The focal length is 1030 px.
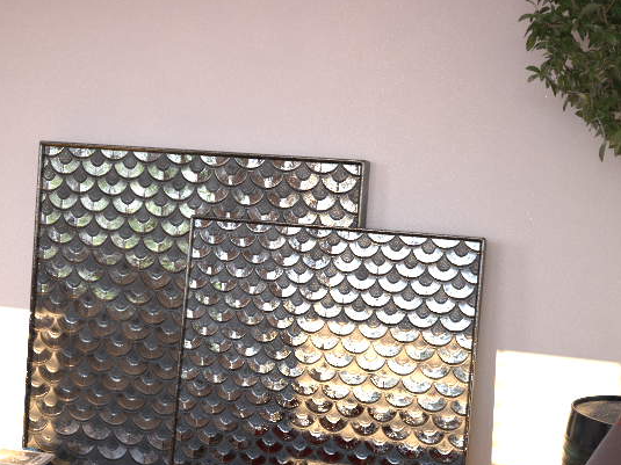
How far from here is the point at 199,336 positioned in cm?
361

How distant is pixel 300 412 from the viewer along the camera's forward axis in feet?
11.5

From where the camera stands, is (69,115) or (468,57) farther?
(69,115)

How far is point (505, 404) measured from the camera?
11.8 ft

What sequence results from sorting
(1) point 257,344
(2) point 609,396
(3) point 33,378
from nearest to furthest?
(2) point 609,396, (1) point 257,344, (3) point 33,378

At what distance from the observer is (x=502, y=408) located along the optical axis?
11.8 ft

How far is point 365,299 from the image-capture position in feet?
11.4

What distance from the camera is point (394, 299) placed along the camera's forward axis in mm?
3457

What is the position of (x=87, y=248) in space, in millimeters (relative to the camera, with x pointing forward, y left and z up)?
(3805, 834, -61)

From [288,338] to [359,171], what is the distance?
0.63 m

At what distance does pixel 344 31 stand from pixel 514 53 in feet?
1.93

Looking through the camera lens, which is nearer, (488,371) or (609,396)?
(609,396)

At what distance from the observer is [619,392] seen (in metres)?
3.49

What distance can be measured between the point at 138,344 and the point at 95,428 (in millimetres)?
366

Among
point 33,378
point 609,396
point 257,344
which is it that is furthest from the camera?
point 33,378

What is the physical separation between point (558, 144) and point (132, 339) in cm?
166

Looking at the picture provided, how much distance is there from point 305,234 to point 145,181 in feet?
2.15

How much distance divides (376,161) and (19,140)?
1410 millimetres

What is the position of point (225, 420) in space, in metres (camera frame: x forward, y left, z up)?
(3.57, 0.30, -0.66)

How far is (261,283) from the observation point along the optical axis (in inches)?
140

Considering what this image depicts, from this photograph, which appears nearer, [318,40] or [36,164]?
[318,40]

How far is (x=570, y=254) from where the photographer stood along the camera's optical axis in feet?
11.5

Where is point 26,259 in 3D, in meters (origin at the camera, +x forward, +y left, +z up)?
(3.99, 1.12, -0.10)
